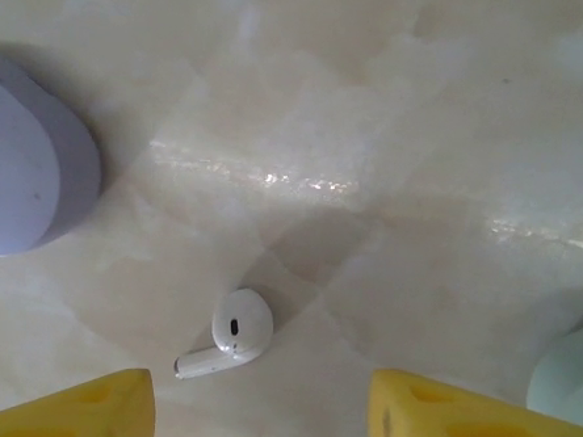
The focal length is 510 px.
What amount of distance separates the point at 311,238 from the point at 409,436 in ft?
0.208

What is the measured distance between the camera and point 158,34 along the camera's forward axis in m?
0.127

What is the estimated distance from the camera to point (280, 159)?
0.128m

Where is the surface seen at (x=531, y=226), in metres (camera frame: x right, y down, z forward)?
(0.055, 0.002, 0.121)

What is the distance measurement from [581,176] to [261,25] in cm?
8.1

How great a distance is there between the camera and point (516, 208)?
0.395 ft

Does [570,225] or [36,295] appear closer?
[570,225]

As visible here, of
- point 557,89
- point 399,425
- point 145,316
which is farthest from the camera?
point 145,316

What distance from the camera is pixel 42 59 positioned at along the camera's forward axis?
0.134m

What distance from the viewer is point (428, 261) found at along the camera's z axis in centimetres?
12.6

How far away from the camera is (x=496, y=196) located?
0.395 ft

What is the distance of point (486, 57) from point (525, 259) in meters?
0.047

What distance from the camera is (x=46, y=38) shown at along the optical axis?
0.132 metres

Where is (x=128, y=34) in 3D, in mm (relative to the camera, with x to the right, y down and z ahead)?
(-42, -48, 128)

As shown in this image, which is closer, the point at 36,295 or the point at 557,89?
the point at 557,89

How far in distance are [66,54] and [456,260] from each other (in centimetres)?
11.3

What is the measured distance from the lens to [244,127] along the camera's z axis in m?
0.128

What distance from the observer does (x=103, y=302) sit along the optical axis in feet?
0.474

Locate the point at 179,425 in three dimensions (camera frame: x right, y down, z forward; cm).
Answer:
(-3.2, 5.9, 14.8)

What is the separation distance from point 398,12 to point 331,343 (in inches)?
3.24

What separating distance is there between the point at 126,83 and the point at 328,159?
57 mm

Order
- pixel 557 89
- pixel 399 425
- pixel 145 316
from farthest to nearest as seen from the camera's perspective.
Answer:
pixel 145 316, pixel 557 89, pixel 399 425

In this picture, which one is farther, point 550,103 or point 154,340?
point 154,340
